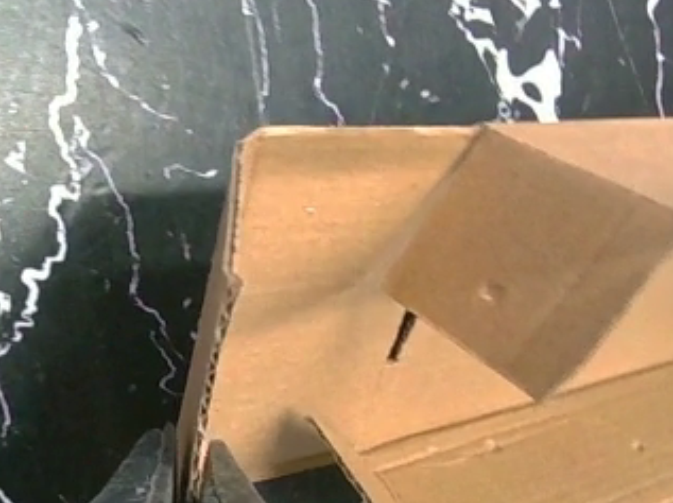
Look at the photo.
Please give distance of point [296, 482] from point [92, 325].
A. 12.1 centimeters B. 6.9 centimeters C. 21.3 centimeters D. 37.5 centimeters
B. 6.9 centimeters

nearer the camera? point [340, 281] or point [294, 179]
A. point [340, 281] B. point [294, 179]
B. point [294, 179]

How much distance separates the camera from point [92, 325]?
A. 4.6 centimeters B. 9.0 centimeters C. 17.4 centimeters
C. 17.4 centimeters

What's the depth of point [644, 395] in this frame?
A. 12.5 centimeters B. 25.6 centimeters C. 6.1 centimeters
B. 25.6 centimeters

